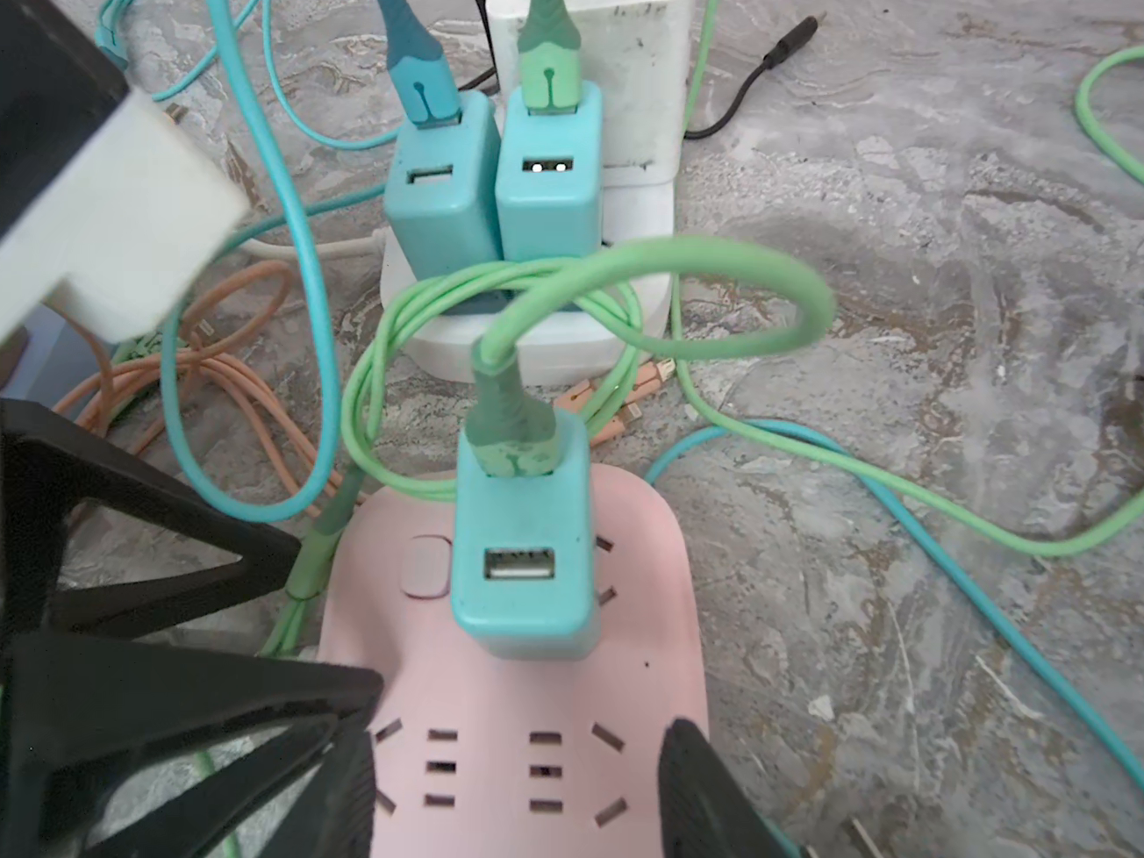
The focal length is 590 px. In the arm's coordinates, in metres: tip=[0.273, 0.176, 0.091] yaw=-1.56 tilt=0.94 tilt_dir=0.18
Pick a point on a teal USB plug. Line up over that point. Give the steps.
Teal USB plug: at (524, 562)
Where the gripper would land: (541, 748)
Offset right in the image ~ 0.005 m, after correcting for the viewing angle (in raw pixels, the point is left of the landing spot)
Offset up in the image ~ 0.028 m
Image right, in the arm's axes = (cos(yaw), sin(yaw)) = (cos(-1.56), sin(-1.56)) = (0.011, -1.000)
Image up, in the arm's axes = (-sin(yaw), cos(yaw)) = (1.000, 0.011)
Move = offset right * image right + offset up * image up = 0.005 * (0.011, -1.000) + 0.028 * (1.000, 0.011) = (0.028, -0.005) m
New position = tip + move = (0.273, 0.176) + (0.028, -0.005) = (0.301, 0.171) m
Length of the move = sqrt(0.028**2 + (-0.005)**2) = 0.028 m
Lined up before moving (within 0.02 m)? 0.028 >= 0.02, so no
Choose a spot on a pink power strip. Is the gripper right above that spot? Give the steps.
Pink power strip: at (524, 817)
Where the gripper would land: (541, 748)
Offset right in the image ~ -0.004 m
Offset up in the image ~ -0.013 m
Image right, in the arm's axes = (cos(yaw), sin(yaw)) = (cos(-1.56), sin(-1.56)) = (0.011, -1.000)
Image up, in the arm's axes = (-sin(yaw), cos(yaw)) = (1.000, 0.011)
Move = offset right * image right + offset up * image up = -0.004 * (0.011, -1.000) + (-0.013) * (1.000, 0.011) = (-0.013, 0.004) m
New position = tip + move = (0.273, 0.176) + (-0.013, 0.004) = (0.260, 0.180) m
Length of the move = sqrt((-0.013)**2 + 0.004**2) = 0.014 m
Lined up (within 0.02 m)? 0.014 < 0.02, so yes
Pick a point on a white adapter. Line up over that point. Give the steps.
White adapter: at (613, 43)
Where the gripper would land: (541, 748)
Offset right in the image ~ 0.032 m
Offset up in the image ~ 0.154 m
Image right, in the arm's axes = (cos(yaw), sin(yaw)) = (cos(-1.56), sin(-1.56)) = (0.011, -1.000)
Image up, in the arm's axes = (-sin(yaw), cos(yaw)) = (1.000, 0.011)
Move = offset right * image right + offset up * image up = 0.032 * (0.011, -1.000) + 0.154 * (1.000, 0.011) = (0.154, -0.030) m
New position = tip + move = (0.273, 0.176) + (0.154, -0.030) = (0.427, 0.146) m
Length of the move = sqrt(0.154**2 + (-0.030)**2) = 0.157 m
Lined up before moving (within 0.02 m)? 0.157 >= 0.02, so no
